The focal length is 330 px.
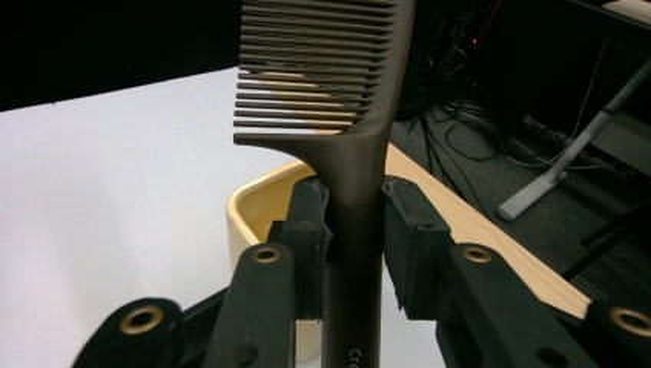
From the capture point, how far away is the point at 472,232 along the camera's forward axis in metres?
0.37

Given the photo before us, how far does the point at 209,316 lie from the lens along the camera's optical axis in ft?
0.22

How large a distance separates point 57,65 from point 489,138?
1.74 meters

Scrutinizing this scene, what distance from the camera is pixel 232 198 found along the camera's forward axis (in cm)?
19.0

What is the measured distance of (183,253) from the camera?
0.918ft

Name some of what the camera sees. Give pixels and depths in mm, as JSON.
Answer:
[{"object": "dark comb", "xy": [338, 92], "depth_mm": 99}]

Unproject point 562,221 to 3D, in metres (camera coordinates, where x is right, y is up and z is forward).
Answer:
(0.970, -0.151, 1.345)

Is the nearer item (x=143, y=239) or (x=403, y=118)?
(x=143, y=239)

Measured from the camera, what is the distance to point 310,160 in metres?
0.10

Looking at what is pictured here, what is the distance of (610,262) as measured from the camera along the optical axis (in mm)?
1233

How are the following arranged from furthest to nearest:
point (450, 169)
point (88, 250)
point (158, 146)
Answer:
point (450, 169), point (158, 146), point (88, 250)

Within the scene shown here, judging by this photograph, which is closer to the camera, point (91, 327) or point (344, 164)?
point (344, 164)

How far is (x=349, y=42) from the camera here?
3.85 inches

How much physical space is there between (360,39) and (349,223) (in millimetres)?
54

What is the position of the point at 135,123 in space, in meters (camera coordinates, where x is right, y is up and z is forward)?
(-0.218, 0.071, 0.384)

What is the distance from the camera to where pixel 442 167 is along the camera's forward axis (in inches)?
58.29

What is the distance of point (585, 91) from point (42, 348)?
6.011ft

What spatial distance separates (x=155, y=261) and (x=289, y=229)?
241 millimetres
